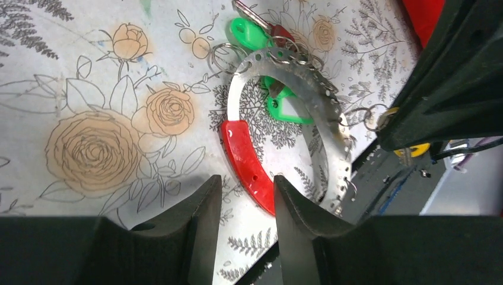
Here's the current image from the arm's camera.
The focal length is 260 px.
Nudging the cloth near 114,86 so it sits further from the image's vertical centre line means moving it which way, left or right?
left

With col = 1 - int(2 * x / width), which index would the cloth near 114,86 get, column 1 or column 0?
column 1

